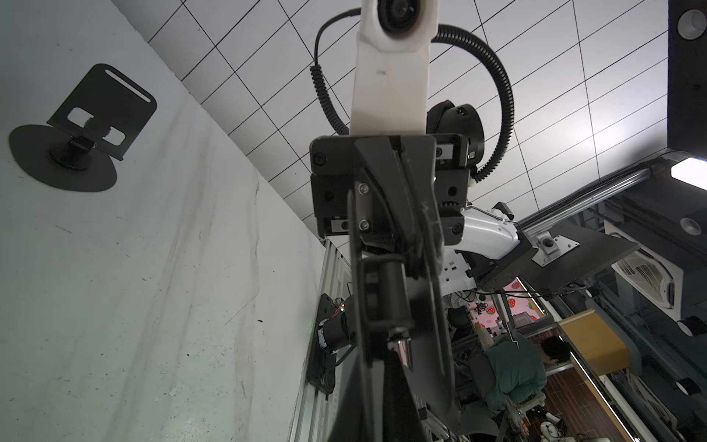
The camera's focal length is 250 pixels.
Question: Estimate the extra distance from the camera to the point at (x=240, y=159) compared with the point at (x=132, y=392). Report lengths in mm.
Answer: Roughly 328 millimeters

Question: Estimate the extra distance from the camera to the point at (x=582, y=206) compared with the point at (x=323, y=190). Report lengths in mm.
Answer: Roughly 542 millimeters

Question: Estimate the extra distance from the camera to the point at (x=71, y=37) compared with the point at (x=134, y=89). Report lengths in mm.
Answer: Roughly 67 millimeters

